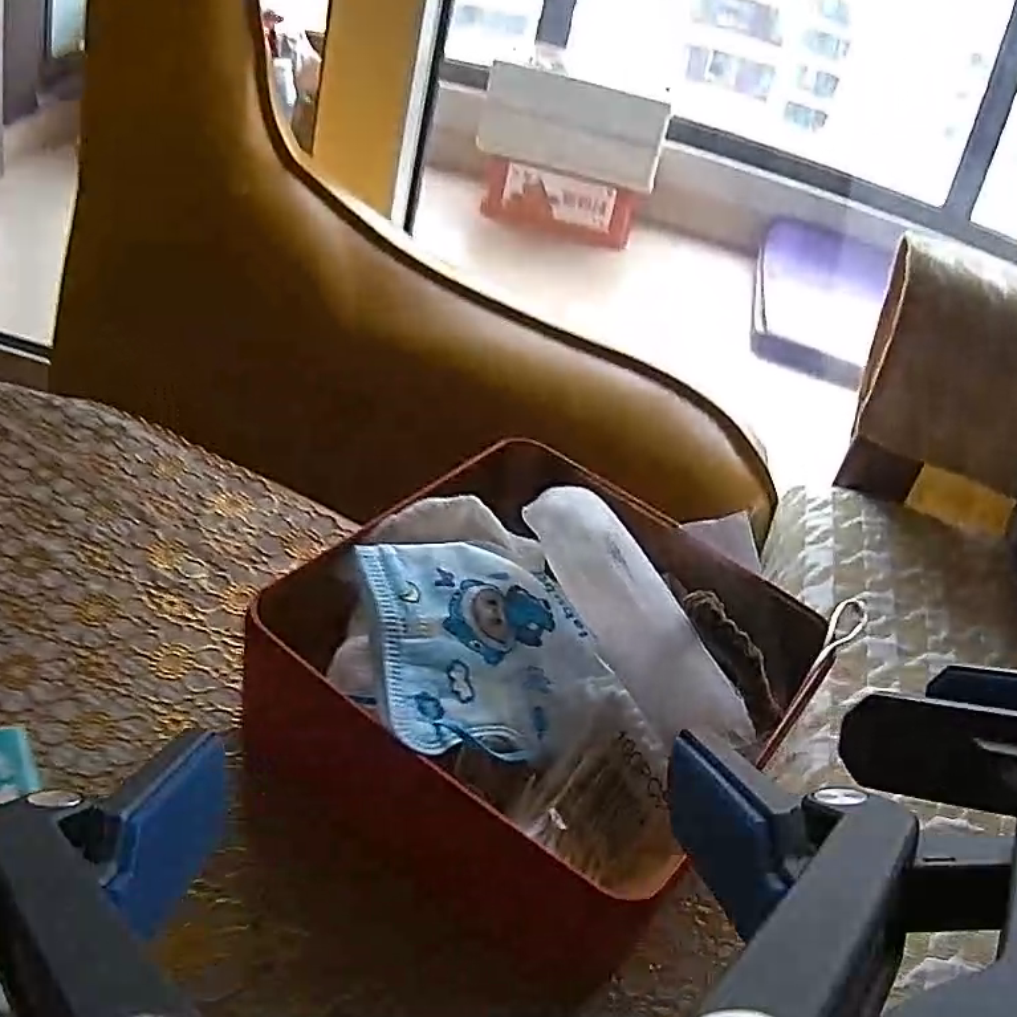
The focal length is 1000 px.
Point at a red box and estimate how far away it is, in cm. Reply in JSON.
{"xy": [536, 198], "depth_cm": 214.7}
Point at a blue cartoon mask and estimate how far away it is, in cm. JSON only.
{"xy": [484, 658], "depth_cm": 35.4}
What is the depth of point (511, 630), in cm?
36.5
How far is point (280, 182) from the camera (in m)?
0.737
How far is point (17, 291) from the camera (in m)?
1.655
